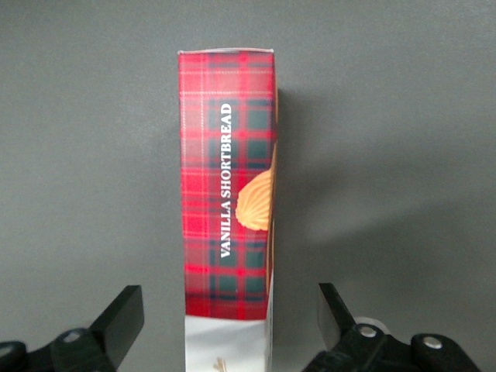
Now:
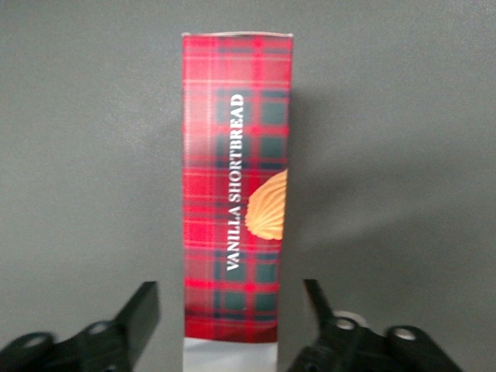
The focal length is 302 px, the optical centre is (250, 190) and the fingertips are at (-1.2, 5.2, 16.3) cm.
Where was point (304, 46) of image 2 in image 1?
[297, 50]
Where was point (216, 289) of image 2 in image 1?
[211, 274]
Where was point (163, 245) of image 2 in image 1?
[171, 237]
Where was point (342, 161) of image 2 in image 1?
[335, 158]
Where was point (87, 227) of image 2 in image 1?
[101, 221]
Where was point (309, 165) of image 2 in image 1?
[304, 162]
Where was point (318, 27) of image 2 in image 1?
[310, 32]
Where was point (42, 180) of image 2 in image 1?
[60, 178]
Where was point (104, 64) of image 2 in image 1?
[113, 72]
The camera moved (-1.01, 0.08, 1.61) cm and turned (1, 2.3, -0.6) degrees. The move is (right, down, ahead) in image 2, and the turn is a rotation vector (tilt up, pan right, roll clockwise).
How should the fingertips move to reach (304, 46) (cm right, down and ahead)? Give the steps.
Same point in image 1: (297, 50)
Lens distortion: small
Without the rotation = (297, 50) rotated by (-1, -2.3, 0.6) degrees = (286, 58)
Disparity in x = 286 - 304 = -18 px
Pixels from centre = 286 - 250 = 36 px
Depth = (focal length * move right - pixels from centre * move ahead) / disparity = (302 * (-1.01) - 36 * 1.61) / (-18) = (-305.02 - 57.96) / (-18) = -362.98 / (-18) = 20.2 cm
Right of the camera = (x - centre x) * depth / focal length = (304 - 250) * 20.2 / 302 = 3.6 cm
Down from the camera = (y - centre y) * depth / focal length = (46 - 190) * 20.2 / 302 = -9.6 cm
Offset = (right, down, depth) - fingertips = (3.6, -9.6, 20.2) - (-1.2, 5.2, 16.3) = (4.8, -14.8, 3.9) cm
Would the fingertips close on that exact spot? no
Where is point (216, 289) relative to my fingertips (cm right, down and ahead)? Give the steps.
Same point in image 1: (211, 274)
Lens distortion: small
Without the rotation = (211, 274) rotated by (-1, -2.3, 0.6) degrees = (197, 280)
Disparity in x = 197 - 216 = -19 px
Pixels from centre = 197 - 250 = -53 px
Depth = (focal length * move right - pixels from centre * move ahead) / disparity = (302 * (-1.01) - (-53) * 1.61) / (-19) = (-305.02 - (-85.33)) / (-19) = -219.69 / (-19) = 11.6 cm
Right of the camera = (x - centre x) * depth / focal length = (216 - 250) * 11.6 / 302 = -1.3 cm
Down from the camera = (y - centre y) * depth / focal length = (289 - 190) * 11.6 / 302 = 3.8 cm
Offset = (right, down, depth) - fingertips = (-1.3, 3.8, 11.6) - (-1.2, 5.2, 16.3) = (-0.1, -1.4, -4.7) cm
Would the fingertips close on that exact spot? no
